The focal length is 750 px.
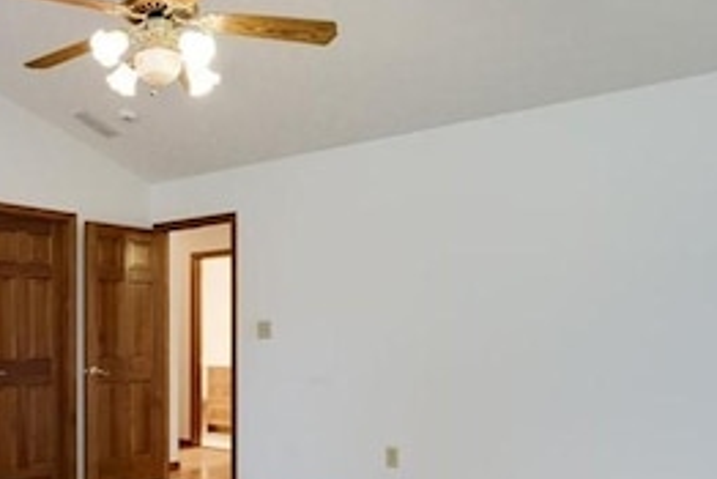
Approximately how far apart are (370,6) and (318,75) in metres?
0.66

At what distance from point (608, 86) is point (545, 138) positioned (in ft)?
1.30

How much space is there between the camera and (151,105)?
5.05m

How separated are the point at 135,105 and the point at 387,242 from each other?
6.29ft

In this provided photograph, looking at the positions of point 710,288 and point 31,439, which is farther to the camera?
point 31,439

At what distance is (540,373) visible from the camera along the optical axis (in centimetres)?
454

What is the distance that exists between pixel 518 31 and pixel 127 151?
299 centimetres

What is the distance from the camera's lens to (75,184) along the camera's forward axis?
5511 millimetres

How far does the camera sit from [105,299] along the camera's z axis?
5.60m

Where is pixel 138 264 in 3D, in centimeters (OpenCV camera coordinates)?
(-179, 19, 589)

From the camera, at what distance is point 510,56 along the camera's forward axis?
169 inches

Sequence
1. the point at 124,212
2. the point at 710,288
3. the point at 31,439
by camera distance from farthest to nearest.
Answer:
the point at 124,212
the point at 31,439
the point at 710,288

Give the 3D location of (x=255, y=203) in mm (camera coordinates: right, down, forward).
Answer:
(-797, -257, 5694)

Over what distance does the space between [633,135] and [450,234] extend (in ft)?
3.50

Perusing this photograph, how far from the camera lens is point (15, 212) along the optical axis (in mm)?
5031

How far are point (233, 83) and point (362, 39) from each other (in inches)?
35.6

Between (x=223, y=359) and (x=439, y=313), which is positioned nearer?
(x=439, y=313)

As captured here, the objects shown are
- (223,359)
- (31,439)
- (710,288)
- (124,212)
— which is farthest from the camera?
(223,359)

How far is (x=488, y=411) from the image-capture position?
15.3ft

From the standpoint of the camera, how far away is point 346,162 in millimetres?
5345

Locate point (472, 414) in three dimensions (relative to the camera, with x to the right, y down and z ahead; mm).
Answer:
(639, 1067, 4703)

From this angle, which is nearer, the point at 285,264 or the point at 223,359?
the point at 285,264

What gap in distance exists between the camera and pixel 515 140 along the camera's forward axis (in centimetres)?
477
